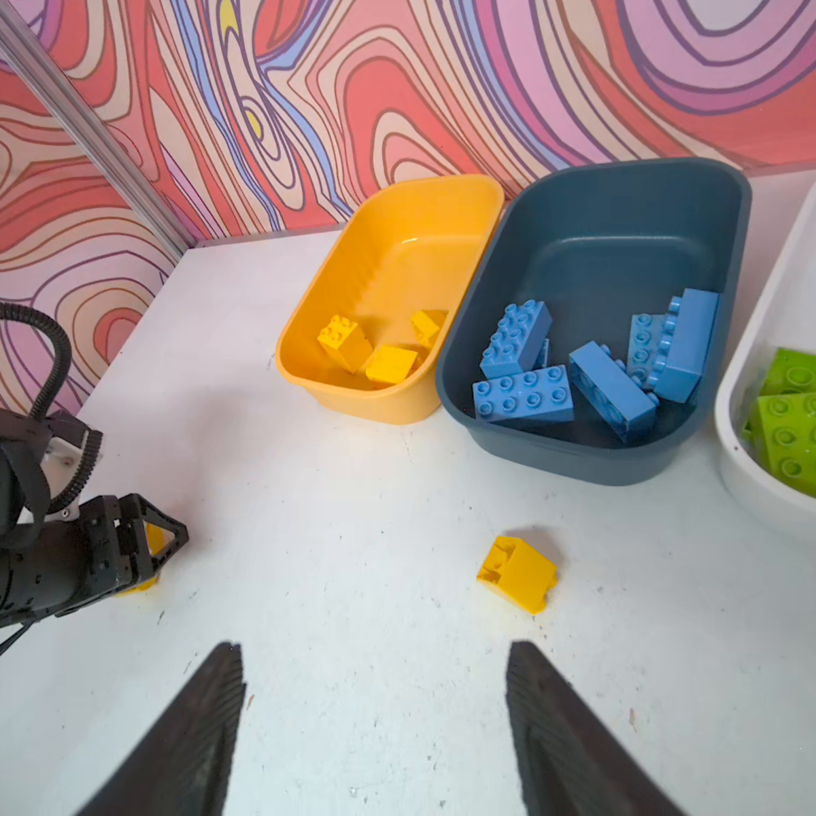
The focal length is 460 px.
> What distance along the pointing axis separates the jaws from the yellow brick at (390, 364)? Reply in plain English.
About 30.9 cm, forward only.
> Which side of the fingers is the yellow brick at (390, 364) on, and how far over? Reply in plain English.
Estimate: 2.5 cm to the right.
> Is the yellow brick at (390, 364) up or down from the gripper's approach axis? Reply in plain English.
Move down.
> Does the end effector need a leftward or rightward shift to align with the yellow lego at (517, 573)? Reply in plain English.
right
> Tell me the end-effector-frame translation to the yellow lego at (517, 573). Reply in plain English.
Shift 9.4 cm to the right, 12.2 cm down and 14.2 cm forward.
